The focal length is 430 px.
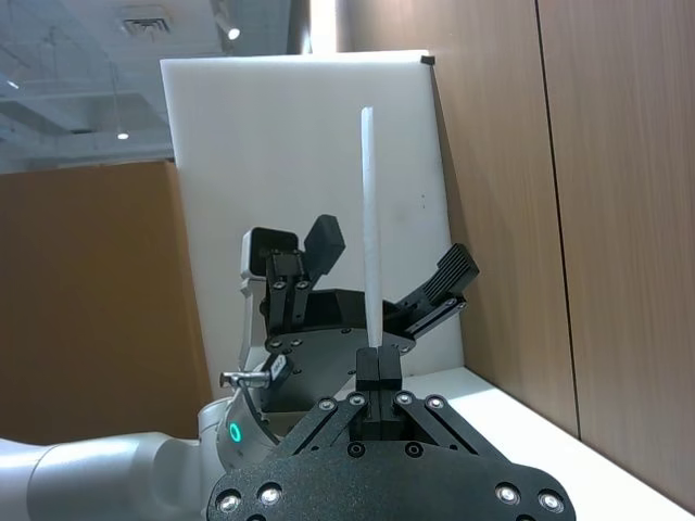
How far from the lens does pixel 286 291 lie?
18.7cm

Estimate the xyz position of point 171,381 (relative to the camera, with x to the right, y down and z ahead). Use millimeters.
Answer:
(-327, 222, 778)

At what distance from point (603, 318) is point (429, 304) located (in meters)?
0.39

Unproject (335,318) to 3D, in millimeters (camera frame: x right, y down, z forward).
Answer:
(-7, 29, 213)

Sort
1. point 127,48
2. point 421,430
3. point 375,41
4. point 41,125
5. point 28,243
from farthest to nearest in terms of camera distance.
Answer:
point 41,125 → point 127,48 → point 375,41 → point 28,243 → point 421,430

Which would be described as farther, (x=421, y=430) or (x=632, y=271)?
(x=632, y=271)

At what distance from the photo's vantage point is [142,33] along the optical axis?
9.758 feet

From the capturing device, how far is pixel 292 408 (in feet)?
0.89

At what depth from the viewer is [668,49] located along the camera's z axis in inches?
15.22

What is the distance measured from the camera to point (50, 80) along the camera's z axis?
3.21 meters

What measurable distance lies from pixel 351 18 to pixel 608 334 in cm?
122.6

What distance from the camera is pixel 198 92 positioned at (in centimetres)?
78.9

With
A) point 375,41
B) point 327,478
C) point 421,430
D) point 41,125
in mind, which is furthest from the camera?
point 41,125

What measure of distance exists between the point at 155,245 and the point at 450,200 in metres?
0.57

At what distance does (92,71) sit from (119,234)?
3263 mm

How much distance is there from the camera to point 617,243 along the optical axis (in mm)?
478

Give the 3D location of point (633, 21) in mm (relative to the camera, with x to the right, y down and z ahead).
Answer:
(280, -236, 416)

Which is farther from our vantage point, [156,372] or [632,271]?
[156,372]

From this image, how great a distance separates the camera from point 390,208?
0.86m

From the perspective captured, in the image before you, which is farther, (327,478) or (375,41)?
(375,41)

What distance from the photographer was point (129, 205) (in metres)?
0.74

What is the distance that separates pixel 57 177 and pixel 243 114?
338 millimetres

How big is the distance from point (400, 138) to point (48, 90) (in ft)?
11.64
